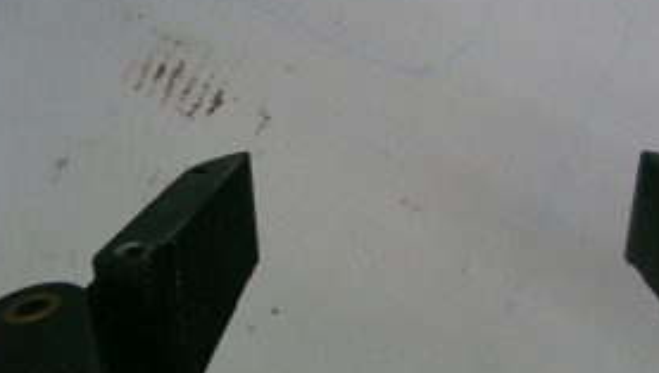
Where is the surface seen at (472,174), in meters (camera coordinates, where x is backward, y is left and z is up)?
(-0.254, -0.072, 0.006)

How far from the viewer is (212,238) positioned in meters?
0.086

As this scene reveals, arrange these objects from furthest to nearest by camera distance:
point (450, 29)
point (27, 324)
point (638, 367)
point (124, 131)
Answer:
point (124, 131), point (450, 29), point (638, 367), point (27, 324)

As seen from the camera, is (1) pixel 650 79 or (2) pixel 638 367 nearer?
(2) pixel 638 367

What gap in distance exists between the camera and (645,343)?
0.215 metres

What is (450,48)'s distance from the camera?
271mm

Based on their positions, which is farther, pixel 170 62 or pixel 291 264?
pixel 170 62

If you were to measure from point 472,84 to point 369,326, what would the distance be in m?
0.134

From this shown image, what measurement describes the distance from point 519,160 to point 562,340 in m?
0.086

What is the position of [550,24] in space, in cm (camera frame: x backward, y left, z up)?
(-25.6, -11.7, 8.5)

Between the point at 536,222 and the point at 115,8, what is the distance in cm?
29.1

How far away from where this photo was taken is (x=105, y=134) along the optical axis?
0.325 m

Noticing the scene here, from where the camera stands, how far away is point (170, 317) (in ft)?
0.243

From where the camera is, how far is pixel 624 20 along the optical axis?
9.65 inches

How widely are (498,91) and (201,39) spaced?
0.181 meters

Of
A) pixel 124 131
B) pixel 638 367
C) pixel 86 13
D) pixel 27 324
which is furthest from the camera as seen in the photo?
pixel 86 13

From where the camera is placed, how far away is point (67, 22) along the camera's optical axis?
0.355m

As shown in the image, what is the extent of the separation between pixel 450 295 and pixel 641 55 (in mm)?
154

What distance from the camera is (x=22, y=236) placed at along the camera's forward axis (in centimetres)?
32.7

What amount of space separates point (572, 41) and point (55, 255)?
309 mm

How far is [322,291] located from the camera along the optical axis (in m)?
0.265

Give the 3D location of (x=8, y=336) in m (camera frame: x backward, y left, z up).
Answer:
(-0.066, 0.037, -0.017)
